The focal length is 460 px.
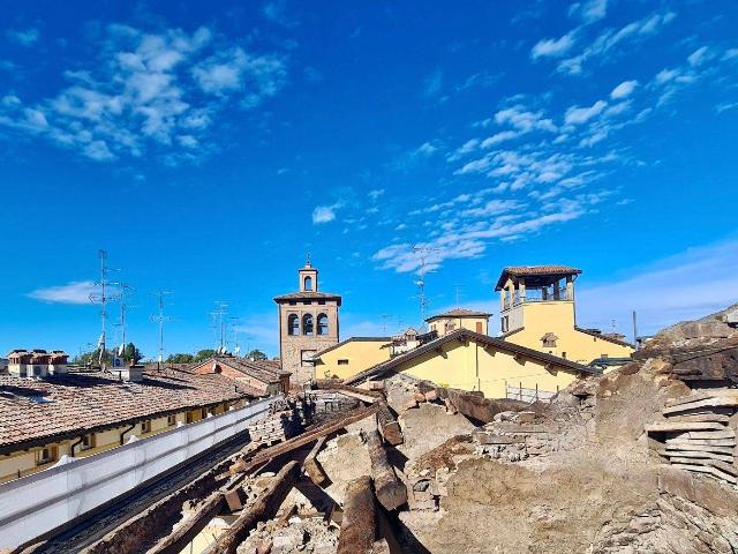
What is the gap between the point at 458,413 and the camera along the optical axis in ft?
29.2

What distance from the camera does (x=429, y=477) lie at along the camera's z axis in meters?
6.89

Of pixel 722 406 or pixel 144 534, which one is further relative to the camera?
pixel 144 534

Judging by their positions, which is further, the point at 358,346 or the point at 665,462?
the point at 358,346

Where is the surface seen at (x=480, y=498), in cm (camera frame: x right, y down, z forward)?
(161, 319, 662)

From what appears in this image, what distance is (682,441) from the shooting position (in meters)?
5.66

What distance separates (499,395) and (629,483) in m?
12.8

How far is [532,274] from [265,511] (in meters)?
28.4

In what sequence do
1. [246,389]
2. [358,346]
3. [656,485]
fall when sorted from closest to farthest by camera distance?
[656,485]
[246,389]
[358,346]

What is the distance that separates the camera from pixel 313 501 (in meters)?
8.47

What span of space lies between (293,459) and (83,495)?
13.5ft

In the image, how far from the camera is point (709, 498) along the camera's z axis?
5098 mm

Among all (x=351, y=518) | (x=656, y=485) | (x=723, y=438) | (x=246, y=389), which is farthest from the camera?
(x=246, y=389)

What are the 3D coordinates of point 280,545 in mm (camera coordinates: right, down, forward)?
(-1118, 3398, 5801)

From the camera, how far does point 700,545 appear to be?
16.9 ft

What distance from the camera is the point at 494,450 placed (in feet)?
22.9

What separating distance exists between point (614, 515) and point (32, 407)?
12883mm

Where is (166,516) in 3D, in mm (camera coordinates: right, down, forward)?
(-3219, 3806, 7281)

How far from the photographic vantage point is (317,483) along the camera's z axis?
8836 mm

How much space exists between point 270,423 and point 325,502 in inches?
171

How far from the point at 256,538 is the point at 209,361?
103ft

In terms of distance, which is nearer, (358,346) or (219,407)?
(219,407)

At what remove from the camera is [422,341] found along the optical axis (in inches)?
1158
